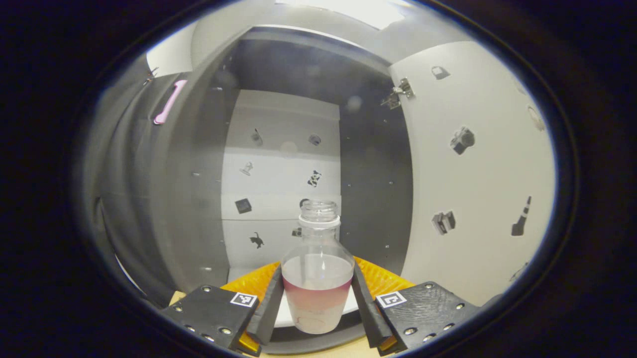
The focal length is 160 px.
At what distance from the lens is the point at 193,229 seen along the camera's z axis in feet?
0.509

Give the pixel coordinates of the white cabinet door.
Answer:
[473,173]

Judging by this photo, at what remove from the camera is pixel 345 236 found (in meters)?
0.485

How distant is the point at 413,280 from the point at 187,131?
455mm

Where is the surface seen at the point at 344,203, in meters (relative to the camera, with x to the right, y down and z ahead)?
(0.086, 0.079, 0.500)

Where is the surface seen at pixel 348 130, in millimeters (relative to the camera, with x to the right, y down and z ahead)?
(100, -189, 488)

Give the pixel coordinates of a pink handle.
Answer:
[168,106]

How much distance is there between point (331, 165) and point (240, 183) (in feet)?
0.945

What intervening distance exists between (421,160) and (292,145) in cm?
36.0

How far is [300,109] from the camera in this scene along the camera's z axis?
49.5 centimetres

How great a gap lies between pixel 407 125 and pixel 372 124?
0.405 ft

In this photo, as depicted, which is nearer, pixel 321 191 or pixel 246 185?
pixel 246 185

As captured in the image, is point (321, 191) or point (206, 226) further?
point (321, 191)

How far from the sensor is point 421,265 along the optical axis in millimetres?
213

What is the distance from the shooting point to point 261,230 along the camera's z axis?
406 mm

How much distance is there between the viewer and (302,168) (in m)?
0.477

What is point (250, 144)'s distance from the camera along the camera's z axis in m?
0.420

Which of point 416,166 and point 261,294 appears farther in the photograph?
point 416,166

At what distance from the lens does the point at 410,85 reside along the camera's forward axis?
24.0cm
